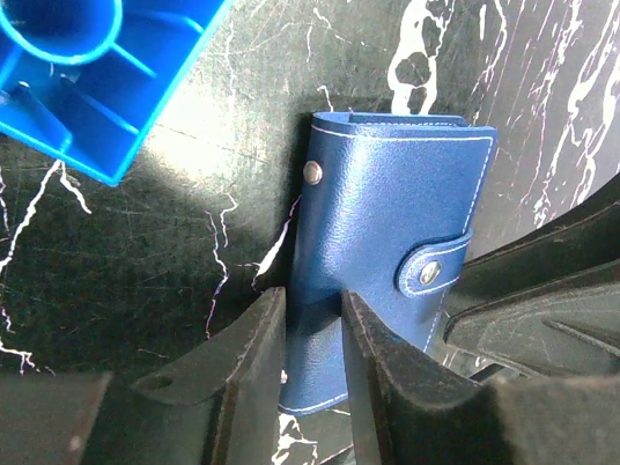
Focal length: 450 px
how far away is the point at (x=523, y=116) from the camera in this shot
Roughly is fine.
Looks like 20 cm.

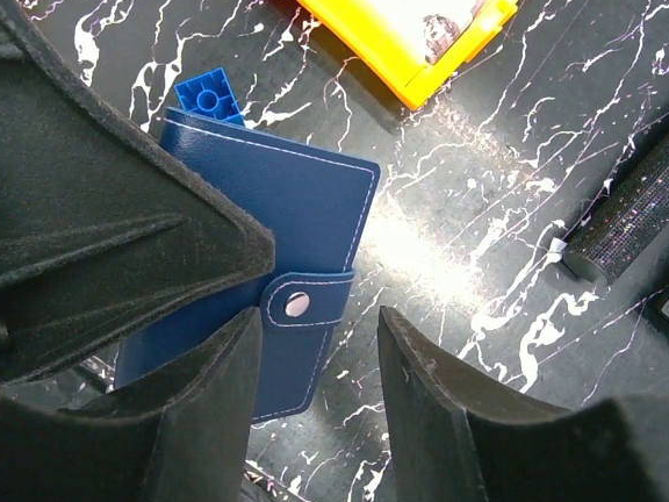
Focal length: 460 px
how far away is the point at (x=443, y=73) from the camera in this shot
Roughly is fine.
Looks like 28 cm.

